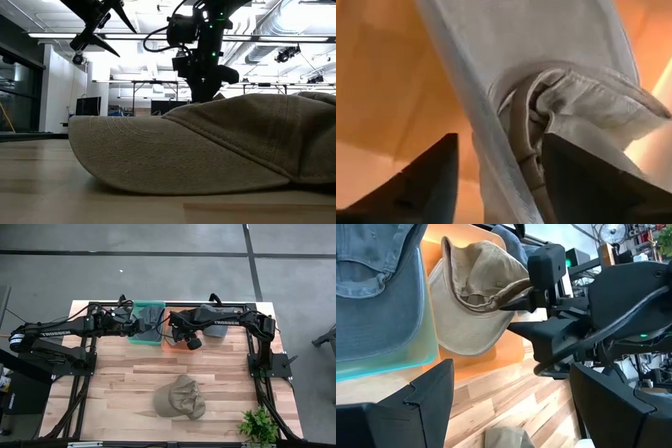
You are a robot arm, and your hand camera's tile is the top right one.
Lateral offset, tool tip to the orange bin at x=341, y=92? A rough figure will do. Answer in a sentence.
=> The lateral offset of the orange bin at x=341, y=92 from the gripper fingertips is 89 mm to the left.
How far is it, along the gripper's heading, from the fingertips to the orange bin at x=341, y=92? A rough figure will do. Answer in a sentence.
=> The along-axis distance from the fingertips to the orange bin at x=341, y=92 works out to 67 mm.
